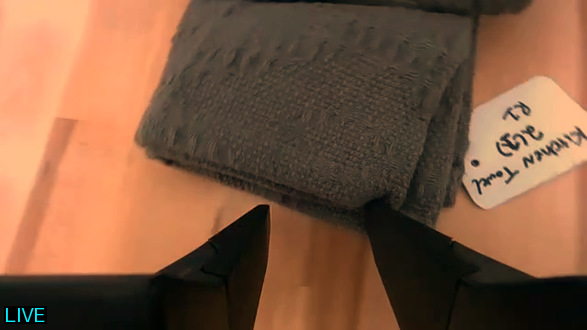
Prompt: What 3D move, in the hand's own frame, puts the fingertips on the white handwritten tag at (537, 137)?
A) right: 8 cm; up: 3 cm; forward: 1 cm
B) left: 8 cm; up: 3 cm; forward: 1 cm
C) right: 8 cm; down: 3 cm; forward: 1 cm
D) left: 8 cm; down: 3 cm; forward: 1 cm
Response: A)

